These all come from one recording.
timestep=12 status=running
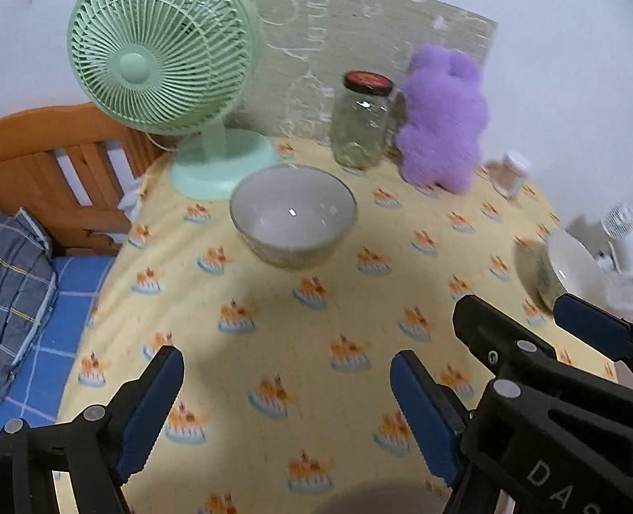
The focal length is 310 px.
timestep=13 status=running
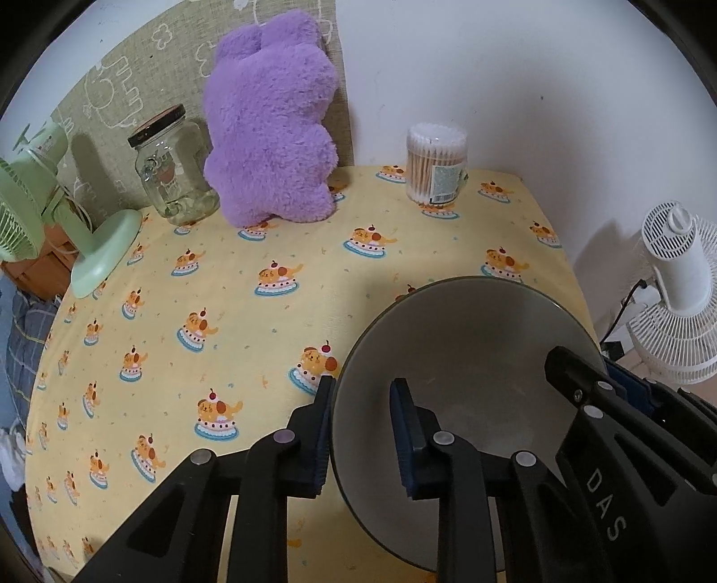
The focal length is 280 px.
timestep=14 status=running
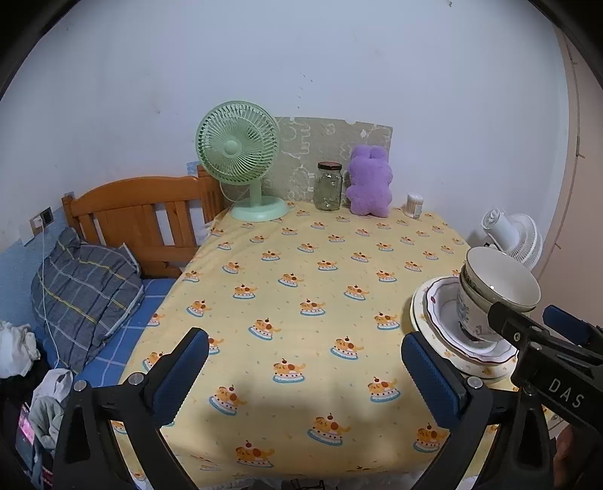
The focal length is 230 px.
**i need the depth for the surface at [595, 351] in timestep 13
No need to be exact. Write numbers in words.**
nine centimetres

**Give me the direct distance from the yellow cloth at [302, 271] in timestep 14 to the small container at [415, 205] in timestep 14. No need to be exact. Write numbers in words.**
forty-six centimetres

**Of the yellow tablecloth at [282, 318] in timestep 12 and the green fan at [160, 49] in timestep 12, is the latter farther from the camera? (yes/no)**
no

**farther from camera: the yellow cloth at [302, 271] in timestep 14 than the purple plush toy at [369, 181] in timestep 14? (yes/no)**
no

